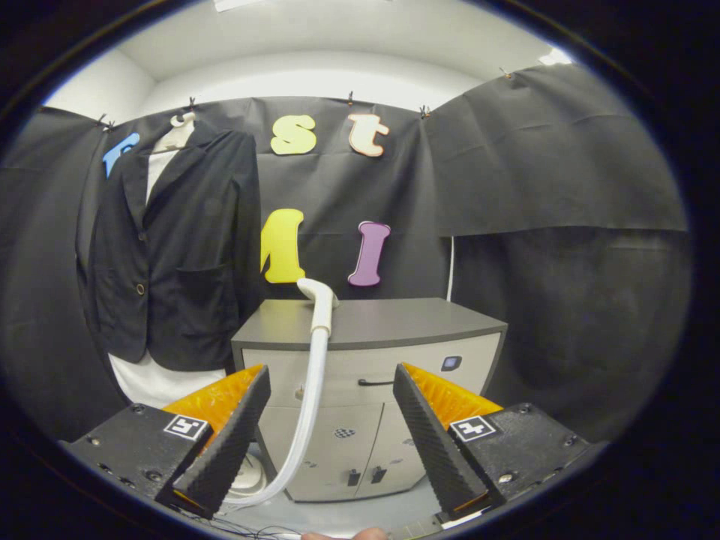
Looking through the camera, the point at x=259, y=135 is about 81 cm away.
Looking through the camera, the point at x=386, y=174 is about 95 cm away.
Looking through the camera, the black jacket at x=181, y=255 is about 37 cm away.
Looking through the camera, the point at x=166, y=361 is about 34 cm away.
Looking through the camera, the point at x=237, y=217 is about 43 cm away.
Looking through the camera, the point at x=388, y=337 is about 38 cm away.
